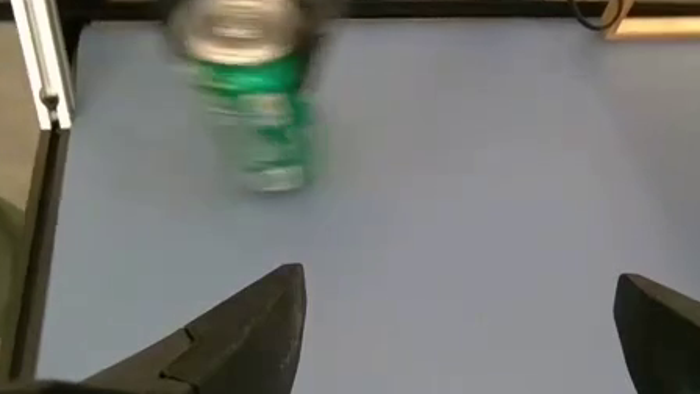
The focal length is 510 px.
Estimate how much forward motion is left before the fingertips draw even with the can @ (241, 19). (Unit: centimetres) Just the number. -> 18.7
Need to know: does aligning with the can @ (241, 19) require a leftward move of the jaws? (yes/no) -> yes
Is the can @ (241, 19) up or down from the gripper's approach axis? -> up
